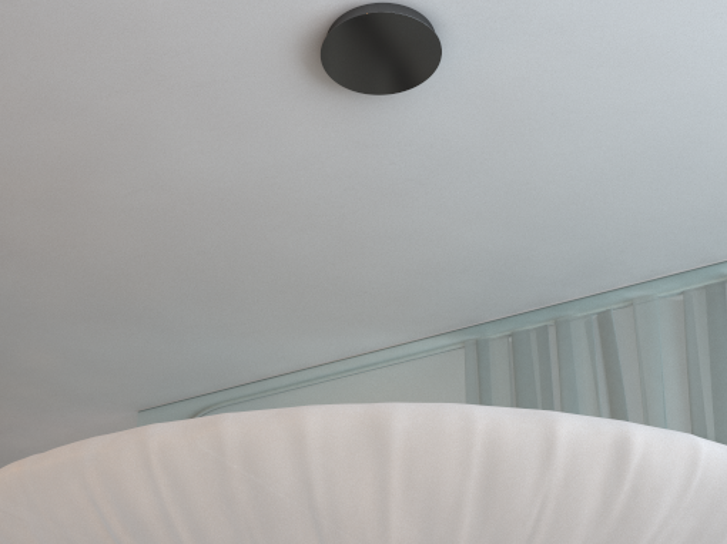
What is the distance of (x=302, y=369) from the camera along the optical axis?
150 inches

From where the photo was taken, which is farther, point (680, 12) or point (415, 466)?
point (680, 12)

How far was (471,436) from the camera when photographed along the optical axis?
53.3 inches

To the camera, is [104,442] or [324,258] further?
[324,258]

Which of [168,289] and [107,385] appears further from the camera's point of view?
[107,385]

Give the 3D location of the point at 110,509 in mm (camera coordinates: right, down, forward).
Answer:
(-293, 272, 1427)

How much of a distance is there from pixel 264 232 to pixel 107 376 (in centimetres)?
95

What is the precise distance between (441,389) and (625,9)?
133 cm

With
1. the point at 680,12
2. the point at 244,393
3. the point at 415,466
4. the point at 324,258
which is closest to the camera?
the point at 415,466

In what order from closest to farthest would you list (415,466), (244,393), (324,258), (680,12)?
(415,466), (680,12), (324,258), (244,393)

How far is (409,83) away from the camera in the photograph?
2.65 meters

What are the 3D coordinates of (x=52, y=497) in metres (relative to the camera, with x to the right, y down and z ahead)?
(-0.37, 0.26, 1.45)

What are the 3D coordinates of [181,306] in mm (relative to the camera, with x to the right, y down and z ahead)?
(-501, 96, 3481)

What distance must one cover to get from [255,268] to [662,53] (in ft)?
3.89

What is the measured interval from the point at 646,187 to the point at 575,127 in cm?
30

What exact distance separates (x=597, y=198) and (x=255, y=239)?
840mm

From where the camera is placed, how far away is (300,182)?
2995mm

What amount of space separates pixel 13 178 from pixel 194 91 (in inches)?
21.6

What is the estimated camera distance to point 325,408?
4.49ft

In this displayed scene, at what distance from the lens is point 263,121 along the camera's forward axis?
2.80 meters

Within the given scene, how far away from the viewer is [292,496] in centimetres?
137

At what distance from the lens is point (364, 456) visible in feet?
4.44

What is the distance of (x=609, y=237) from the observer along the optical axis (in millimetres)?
3204
